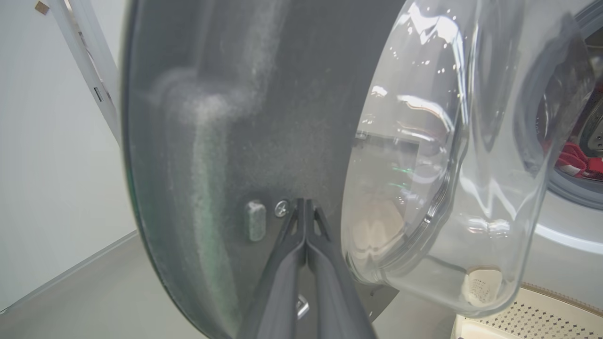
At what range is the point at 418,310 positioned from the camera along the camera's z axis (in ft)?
1.601

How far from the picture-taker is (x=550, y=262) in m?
0.380

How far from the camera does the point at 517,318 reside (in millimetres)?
407
